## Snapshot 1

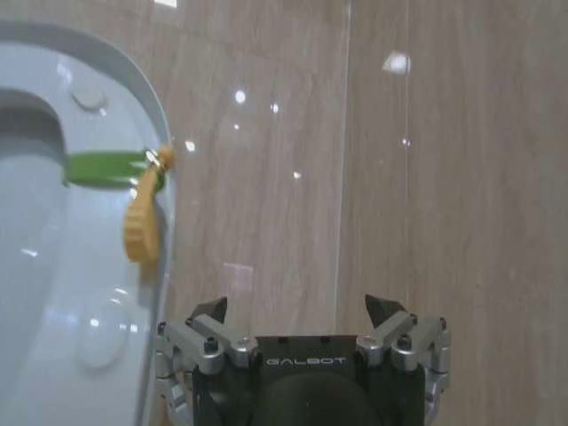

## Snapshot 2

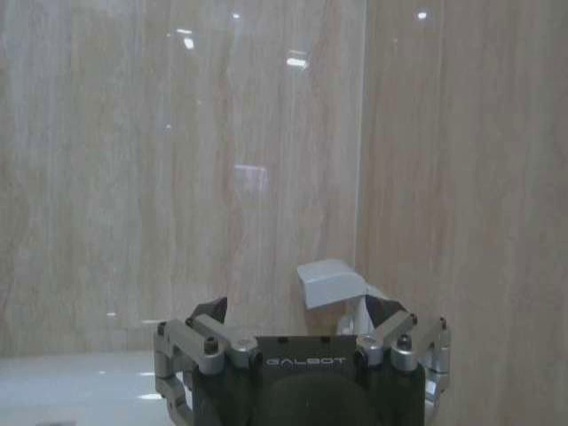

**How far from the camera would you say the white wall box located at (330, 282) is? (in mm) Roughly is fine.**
about 470mm

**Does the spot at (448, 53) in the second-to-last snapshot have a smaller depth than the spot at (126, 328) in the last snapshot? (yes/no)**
yes

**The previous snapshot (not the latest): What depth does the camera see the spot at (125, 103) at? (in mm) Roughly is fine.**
about 314mm

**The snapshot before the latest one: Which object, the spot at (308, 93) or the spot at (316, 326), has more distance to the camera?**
the spot at (308, 93)

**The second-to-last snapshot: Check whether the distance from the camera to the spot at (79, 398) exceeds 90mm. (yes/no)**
yes

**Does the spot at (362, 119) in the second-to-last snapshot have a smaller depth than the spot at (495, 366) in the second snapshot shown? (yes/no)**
no

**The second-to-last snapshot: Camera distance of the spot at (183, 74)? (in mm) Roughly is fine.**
about 609mm

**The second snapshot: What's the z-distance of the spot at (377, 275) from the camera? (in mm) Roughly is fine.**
about 516mm

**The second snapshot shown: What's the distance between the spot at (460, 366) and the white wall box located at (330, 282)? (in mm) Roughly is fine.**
about 198mm

